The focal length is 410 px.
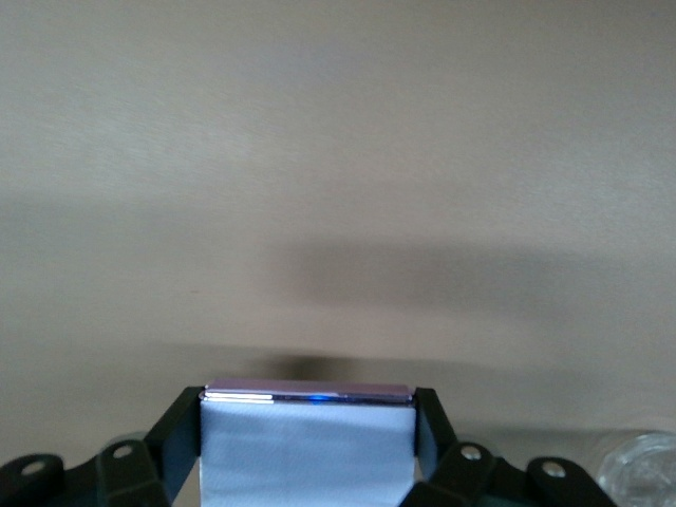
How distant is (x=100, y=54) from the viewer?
6.96 inches

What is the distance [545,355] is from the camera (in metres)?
0.194

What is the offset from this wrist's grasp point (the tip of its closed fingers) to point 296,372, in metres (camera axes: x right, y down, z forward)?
(-0.010, -0.004, 0.030)

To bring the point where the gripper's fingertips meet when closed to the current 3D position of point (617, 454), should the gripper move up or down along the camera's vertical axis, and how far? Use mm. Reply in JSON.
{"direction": "down", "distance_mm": 39}

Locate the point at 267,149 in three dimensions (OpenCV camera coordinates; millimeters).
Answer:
(-32, -47, 182)

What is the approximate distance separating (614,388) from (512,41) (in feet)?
0.555

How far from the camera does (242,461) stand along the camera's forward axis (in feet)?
0.456

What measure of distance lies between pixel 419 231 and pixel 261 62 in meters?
0.102

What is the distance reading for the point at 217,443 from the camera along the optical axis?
0.138 metres

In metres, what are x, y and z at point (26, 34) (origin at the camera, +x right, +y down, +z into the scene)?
(-0.136, -0.096, 0.176)

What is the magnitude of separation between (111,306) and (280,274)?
8.1cm

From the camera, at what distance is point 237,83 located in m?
0.179

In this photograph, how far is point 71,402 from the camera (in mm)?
195

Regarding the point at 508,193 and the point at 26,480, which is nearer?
the point at 26,480

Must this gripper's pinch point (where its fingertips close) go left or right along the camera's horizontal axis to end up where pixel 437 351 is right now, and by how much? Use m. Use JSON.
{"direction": "right", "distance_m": 0.057}

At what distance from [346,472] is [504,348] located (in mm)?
97

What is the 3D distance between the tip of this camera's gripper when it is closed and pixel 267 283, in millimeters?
58

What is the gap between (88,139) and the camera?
181 millimetres

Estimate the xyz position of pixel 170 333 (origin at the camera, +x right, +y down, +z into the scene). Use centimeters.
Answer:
(-8.0, 3.7, 19.1)

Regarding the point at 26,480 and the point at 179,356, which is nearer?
the point at 26,480

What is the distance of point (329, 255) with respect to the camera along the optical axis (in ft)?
0.615

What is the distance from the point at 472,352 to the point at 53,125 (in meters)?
0.217

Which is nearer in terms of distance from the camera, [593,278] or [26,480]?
[26,480]

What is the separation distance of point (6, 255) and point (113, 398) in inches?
3.26

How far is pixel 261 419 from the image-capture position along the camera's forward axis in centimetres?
13.8
